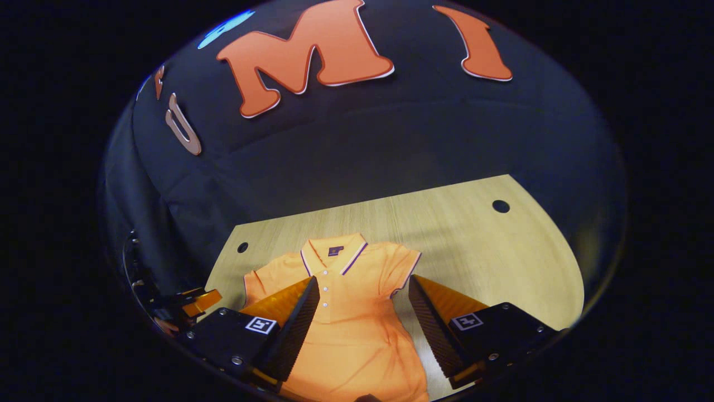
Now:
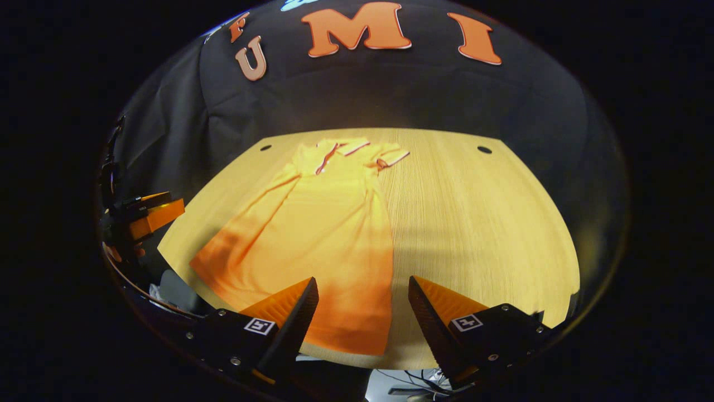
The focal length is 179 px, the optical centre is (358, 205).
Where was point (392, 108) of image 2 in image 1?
[381, 172]
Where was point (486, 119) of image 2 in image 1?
[498, 157]
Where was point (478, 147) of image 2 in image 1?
[493, 204]
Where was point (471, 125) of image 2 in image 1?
[480, 169]
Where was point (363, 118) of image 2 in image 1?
[346, 190]
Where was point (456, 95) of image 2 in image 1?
[463, 138]
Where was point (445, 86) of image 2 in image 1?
[449, 128]
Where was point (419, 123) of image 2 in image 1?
[419, 182]
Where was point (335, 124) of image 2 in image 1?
[312, 201]
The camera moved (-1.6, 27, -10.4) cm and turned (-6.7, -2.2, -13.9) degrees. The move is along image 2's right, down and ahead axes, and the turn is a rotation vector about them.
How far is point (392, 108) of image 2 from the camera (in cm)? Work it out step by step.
Same point in image 1: (381, 172)
Lens distortion: too large to triangulate
Estimated depth: about 56.2 cm
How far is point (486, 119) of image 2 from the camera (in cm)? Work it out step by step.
Same point in image 1: (498, 157)
Lens distortion: too large to triangulate
Estimated depth: about 47.3 cm
